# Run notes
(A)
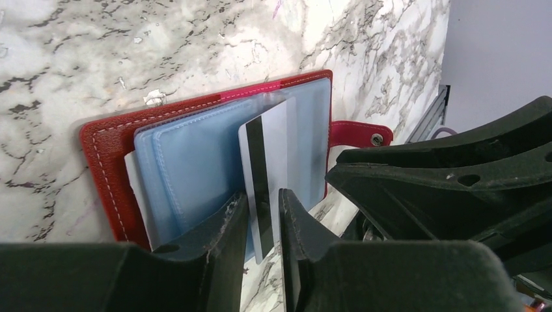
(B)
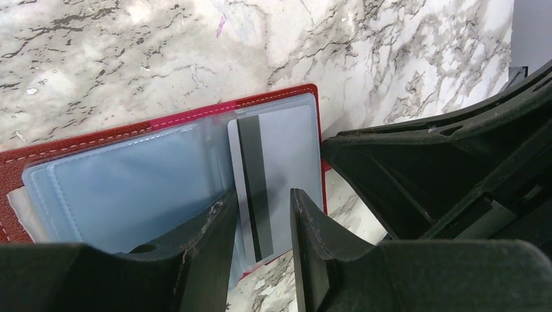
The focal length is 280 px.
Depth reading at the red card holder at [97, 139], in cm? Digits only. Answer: 10.9
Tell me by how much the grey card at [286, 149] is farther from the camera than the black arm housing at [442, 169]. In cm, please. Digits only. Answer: 3.4
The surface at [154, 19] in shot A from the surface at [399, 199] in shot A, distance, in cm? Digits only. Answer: 15.3
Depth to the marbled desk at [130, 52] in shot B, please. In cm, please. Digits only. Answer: 11.1
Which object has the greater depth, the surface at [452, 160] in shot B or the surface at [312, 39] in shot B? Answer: surface at [312, 39] in shot B
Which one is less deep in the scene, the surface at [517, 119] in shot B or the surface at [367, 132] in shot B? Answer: surface at [517, 119] in shot B
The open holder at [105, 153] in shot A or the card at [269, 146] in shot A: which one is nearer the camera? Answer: open holder
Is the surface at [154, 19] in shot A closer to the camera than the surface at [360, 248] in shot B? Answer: No
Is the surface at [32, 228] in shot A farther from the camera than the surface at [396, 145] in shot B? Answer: No
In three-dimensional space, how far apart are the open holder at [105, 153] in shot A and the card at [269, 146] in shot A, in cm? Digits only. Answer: 7.7
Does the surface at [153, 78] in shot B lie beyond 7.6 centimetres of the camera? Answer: Yes
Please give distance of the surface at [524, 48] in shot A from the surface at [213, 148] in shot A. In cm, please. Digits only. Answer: 57.8
